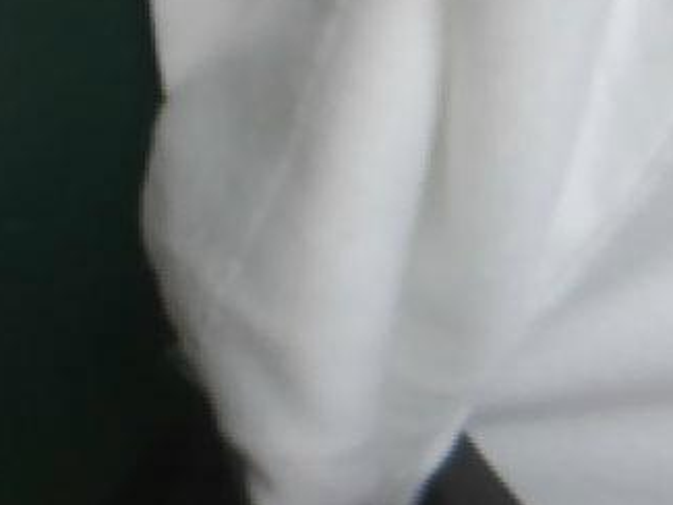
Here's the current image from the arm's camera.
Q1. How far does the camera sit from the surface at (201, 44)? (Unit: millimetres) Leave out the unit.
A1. 92

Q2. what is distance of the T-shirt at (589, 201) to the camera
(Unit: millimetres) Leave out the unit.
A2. 105

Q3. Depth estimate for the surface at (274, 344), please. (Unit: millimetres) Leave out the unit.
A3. 99

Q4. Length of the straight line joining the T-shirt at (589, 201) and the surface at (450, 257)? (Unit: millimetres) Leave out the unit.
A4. 16

